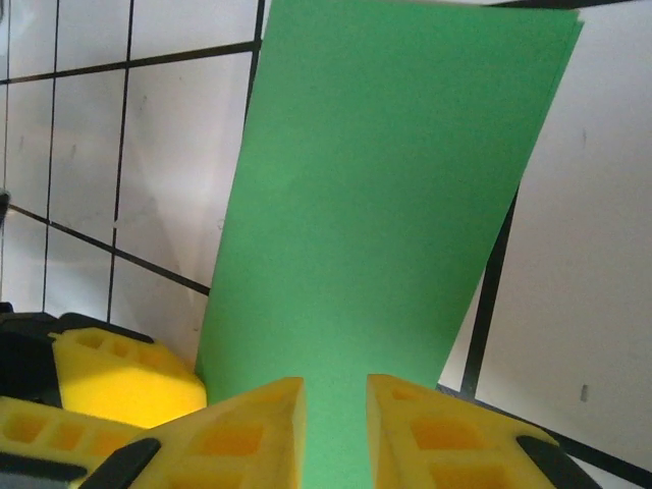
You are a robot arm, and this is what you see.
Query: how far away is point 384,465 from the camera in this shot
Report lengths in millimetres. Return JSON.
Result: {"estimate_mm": 67}
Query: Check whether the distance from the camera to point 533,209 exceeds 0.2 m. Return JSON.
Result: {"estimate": false}
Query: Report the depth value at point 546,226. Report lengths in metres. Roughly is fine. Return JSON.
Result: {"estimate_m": 0.09}
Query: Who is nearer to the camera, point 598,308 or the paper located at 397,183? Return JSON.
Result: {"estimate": "point 598,308"}
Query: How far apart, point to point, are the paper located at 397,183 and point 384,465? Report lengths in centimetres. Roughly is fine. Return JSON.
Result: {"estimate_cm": 8}
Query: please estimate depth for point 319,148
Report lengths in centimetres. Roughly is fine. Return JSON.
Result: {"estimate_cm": 13}
